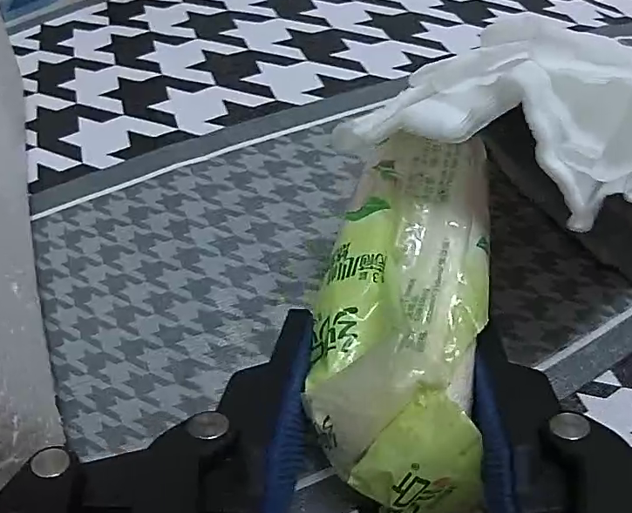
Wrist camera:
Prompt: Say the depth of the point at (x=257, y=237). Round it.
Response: 15 centimetres or so.

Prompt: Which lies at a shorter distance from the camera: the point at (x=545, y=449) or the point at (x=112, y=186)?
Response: The point at (x=545, y=449) is closest.

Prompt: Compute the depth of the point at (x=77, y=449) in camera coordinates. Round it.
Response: Close to 12 centimetres.

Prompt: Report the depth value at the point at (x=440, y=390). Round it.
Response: The camera is 9 centimetres from the point at (x=440, y=390).

